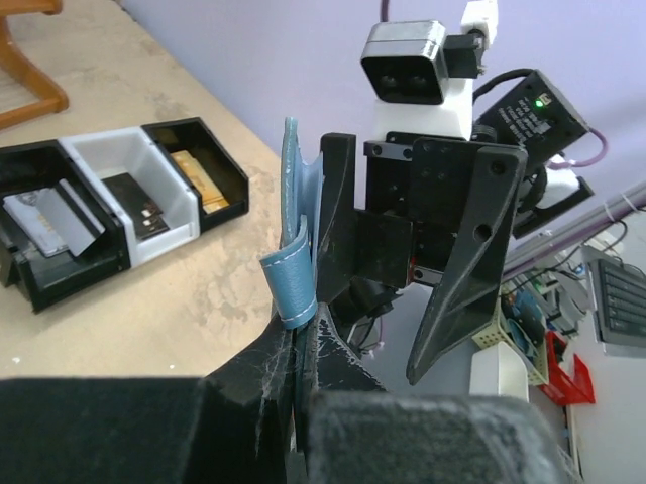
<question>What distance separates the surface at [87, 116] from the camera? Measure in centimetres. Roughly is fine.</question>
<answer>Estimated at 64 cm.</answer>
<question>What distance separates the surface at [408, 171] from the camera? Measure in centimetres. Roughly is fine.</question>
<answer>Estimated at 25 cm.</answer>
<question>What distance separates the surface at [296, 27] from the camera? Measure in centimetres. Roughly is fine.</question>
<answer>Estimated at 78 cm.</answer>
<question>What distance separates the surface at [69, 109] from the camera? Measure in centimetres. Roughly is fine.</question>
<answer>Estimated at 62 cm.</answer>
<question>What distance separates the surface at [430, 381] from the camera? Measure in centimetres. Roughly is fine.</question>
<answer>Estimated at 80 cm.</answer>
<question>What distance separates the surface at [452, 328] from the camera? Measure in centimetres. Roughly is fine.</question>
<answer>Estimated at 21 cm.</answer>
